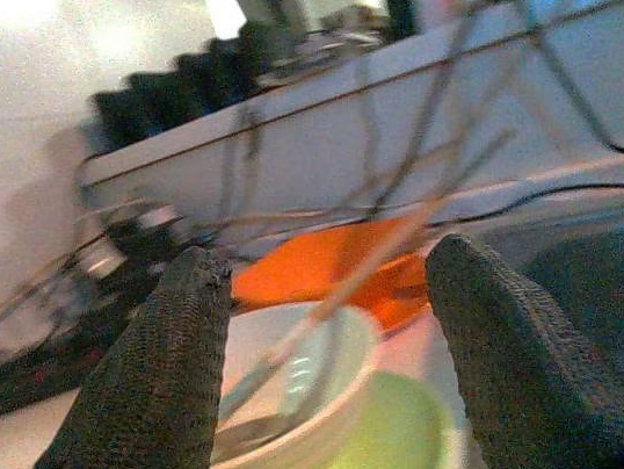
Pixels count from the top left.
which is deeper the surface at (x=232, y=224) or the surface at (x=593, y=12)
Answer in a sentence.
Of the surface at (x=232, y=224) and the surface at (x=593, y=12), the one farther from the camera is the surface at (x=232, y=224).
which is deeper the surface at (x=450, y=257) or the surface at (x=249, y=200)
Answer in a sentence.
Of the surface at (x=450, y=257) and the surface at (x=249, y=200), the one farther from the camera is the surface at (x=249, y=200).
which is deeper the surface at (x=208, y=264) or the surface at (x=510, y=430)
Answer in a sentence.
Of the surface at (x=208, y=264) and the surface at (x=510, y=430), the one farther from the camera is the surface at (x=208, y=264).
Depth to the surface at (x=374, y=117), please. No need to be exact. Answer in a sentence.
Measured from the camera, the surface at (x=374, y=117) is 58 centimeters away.
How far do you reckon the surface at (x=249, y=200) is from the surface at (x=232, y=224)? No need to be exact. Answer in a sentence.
The surface at (x=249, y=200) and the surface at (x=232, y=224) are 5 centimeters apart.
